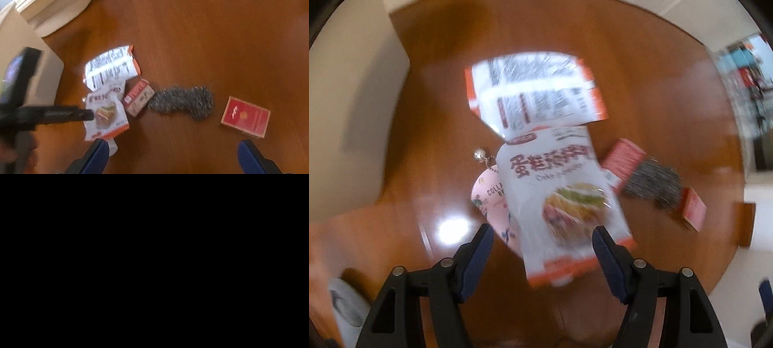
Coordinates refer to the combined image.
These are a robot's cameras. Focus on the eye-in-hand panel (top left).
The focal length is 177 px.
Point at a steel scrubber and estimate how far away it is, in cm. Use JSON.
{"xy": [183, 101], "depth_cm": 31.7}
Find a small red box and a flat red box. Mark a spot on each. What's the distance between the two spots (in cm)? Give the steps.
Small red box: at (137, 100), depth ≈ 31.5 cm
Flat red box: at (245, 119), depth ≈ 28.1 cm
Offset across the image ≈ 19.1 cm
Depth offset = 31.5 − 28.1 = 3.4 cm
Total distance = √(offset across the image² + depth offset²) = √(19.1² + 3.4²) = 19.4 cm
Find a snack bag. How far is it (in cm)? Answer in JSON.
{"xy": [108, 114], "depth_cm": 30.0}
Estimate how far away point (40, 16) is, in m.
0.421
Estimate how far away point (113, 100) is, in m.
0.316
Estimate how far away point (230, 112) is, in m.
0.290
